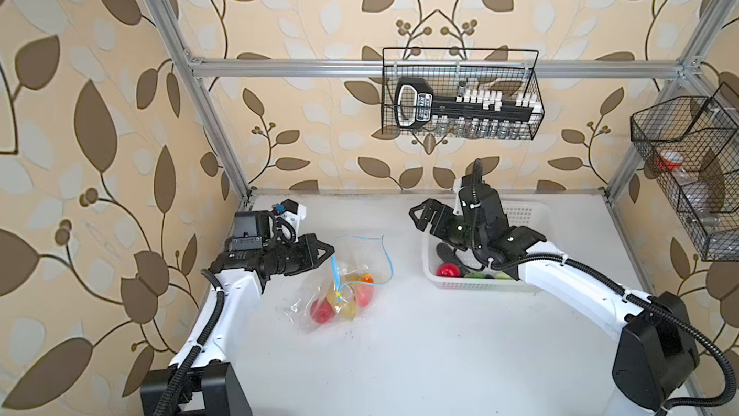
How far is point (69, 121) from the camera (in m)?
0.635
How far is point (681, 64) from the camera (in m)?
0.920
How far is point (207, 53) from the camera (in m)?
0.925
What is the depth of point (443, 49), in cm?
91.5
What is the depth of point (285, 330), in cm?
91.3
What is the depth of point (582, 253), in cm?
108.4
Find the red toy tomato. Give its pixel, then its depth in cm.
(448, 270), 96.6 cm
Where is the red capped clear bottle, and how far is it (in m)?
(670, 160), 0.821 m
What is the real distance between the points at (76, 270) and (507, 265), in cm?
70.7
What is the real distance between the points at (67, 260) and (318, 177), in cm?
69.3
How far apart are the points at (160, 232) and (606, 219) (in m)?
1.197
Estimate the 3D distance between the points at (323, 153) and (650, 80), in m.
0.889
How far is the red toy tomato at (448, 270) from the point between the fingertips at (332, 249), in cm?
30.2
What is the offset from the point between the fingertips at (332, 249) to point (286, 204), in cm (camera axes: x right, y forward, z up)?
-8.0, -6.7, 9.3
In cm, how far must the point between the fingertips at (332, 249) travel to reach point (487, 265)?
35.3
